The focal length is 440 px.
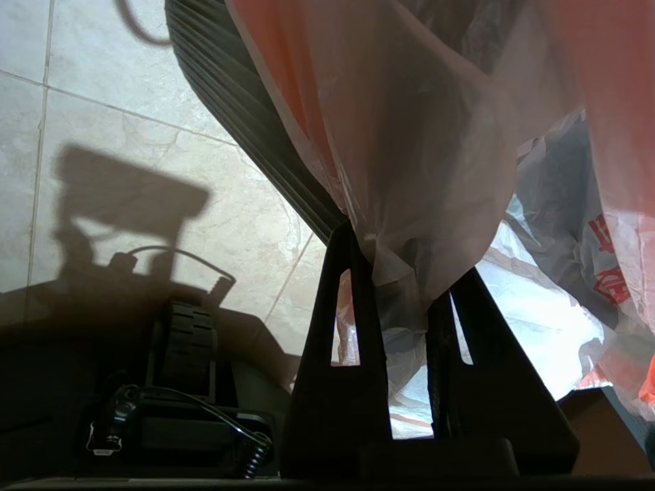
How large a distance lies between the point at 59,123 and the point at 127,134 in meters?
0.06

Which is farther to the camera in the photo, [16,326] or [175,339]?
[16,326]

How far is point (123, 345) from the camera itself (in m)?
0.57

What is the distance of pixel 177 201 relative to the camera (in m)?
0.52

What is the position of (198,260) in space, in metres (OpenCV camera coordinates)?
(-0.166, 0.020, 0.583)

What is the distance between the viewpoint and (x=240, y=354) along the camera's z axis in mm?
727

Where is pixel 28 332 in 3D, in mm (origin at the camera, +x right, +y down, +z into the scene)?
(-398, 117, 610)

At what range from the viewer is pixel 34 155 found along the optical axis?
1.501 feet

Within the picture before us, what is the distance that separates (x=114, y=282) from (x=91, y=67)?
27.5cm

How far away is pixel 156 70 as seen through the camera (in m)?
0.42

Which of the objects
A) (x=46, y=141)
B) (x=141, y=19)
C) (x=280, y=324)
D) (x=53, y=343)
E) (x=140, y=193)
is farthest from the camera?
(x=280, y=324)

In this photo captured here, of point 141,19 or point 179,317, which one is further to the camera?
point 179,317

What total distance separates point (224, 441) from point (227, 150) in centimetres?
30.7

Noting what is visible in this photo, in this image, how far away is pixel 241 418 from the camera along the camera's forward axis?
0.50m

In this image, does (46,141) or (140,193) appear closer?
(46,141)

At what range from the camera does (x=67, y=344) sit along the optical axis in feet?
1.86

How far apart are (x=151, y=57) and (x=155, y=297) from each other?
32.1 centimetres

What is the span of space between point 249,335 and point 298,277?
142 mm

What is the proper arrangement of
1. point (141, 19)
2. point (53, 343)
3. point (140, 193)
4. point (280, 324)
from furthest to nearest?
point (280, 324), point (53, 343), point (140, 193), point (141, 19)

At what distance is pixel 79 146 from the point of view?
1.505 ft

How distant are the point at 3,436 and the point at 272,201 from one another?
348 millimetres

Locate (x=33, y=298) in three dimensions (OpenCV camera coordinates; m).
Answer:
(-0.369, 0.067, 0.575)

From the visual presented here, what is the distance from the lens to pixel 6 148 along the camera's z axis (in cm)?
44.8
